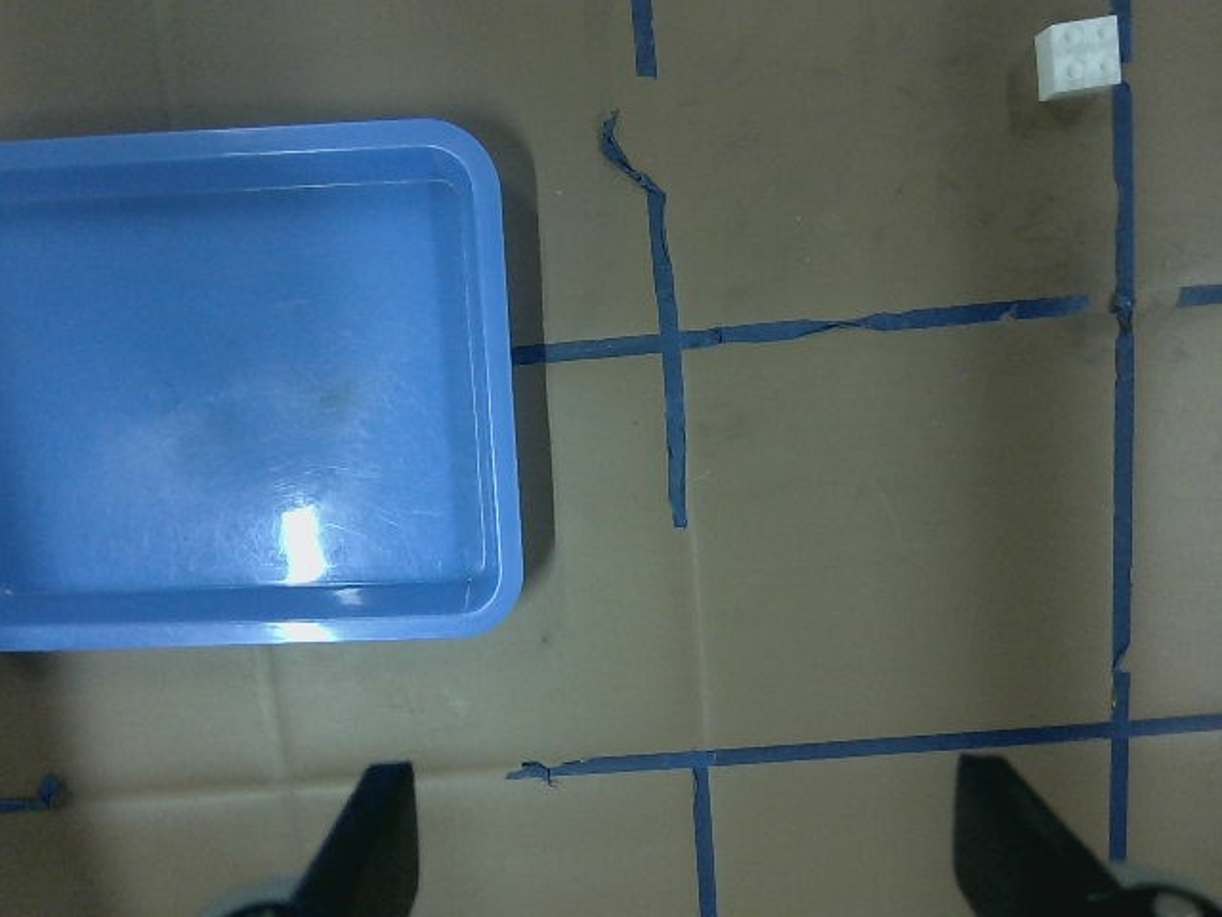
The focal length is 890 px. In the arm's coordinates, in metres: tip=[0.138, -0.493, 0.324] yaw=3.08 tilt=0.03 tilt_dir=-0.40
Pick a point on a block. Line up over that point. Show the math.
Block: pixel (1075, 52)
Where the gripper would land: (658, 503)
Error right in the image: about 0.206 m
Error up in the image: about 0.219 m
Image right, in the arm's axes = (cos(yaw), sin(yaw)) = (cos(3.08), sin(3.08)) = (-0.998, 0.062)
Image up, in the arm's axes = (-sin(yaw), cos(yaw)) = (-0.062, -0.998)
Move = error right * image right + error up * image up = 0.206 * (-0.998, 0.062) + 0.219 * (-0.062, -0.998) = (-0.219, -0.206) m
Goal = tip + move = (0.138, -0.493) + (-0.219, -0.206) = (-0.081, -0.699) m
Distance to move = sqrt((-0.219)^2 + (-0.206)^2) = 0.301 m
Lined up before the move (within 0.02 m)? 0.301 >= 0.02, so no
